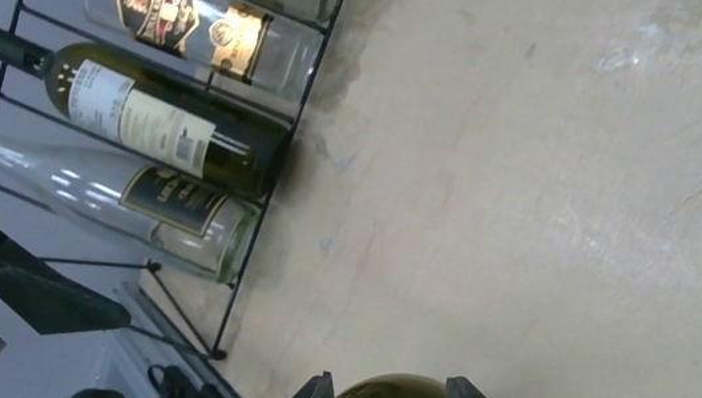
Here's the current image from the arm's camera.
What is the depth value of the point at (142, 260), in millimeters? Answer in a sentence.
From the lens, the point at (142, 260) is about 785 millimeters away.
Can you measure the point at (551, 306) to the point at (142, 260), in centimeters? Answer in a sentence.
The point at (551, 306) and the point at (142, 260) are 59.6 centimeters apart.
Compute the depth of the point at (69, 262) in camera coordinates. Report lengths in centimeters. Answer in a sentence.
From the lens, the point at (69, 262) is about 72.7 centimeters away.
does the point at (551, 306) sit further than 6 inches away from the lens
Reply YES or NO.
YES
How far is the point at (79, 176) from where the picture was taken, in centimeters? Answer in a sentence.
Along the camera's viewing axis, the point at (79, 176) is 54.6 centimeters out.
